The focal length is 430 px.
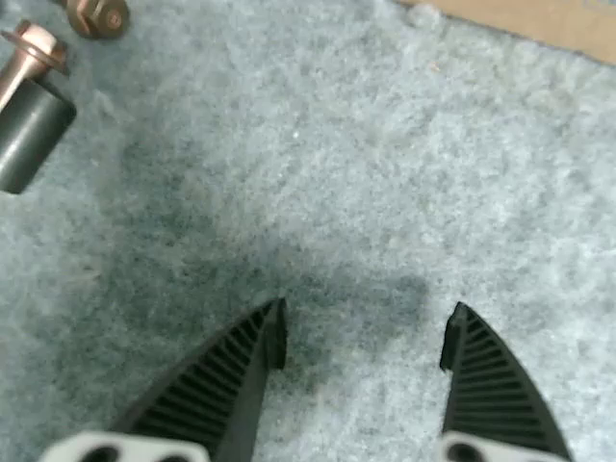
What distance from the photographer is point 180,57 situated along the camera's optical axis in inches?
5.66

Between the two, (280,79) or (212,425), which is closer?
(212,425)

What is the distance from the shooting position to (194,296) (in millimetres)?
133

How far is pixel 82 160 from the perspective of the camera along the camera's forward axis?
14.1 centimetres

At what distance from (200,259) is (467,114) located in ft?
0.311

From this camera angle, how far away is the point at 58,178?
140mm

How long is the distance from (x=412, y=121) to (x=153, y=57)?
88mm

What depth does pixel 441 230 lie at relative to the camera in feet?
0.432

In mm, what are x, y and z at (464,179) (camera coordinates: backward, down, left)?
(-134, -16, -44)

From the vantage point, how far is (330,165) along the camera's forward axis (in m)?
0.136

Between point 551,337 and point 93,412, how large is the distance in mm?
136

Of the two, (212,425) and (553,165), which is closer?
(212,425)

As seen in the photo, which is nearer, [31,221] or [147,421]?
[147,421]

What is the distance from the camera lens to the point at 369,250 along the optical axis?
0.433 ft

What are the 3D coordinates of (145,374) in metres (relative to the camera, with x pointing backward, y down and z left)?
(-0.131, 0.043, 0.052)

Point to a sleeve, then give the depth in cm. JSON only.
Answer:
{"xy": [30, 135], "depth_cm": 13.6}

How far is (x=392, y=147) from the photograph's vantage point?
0.136 m
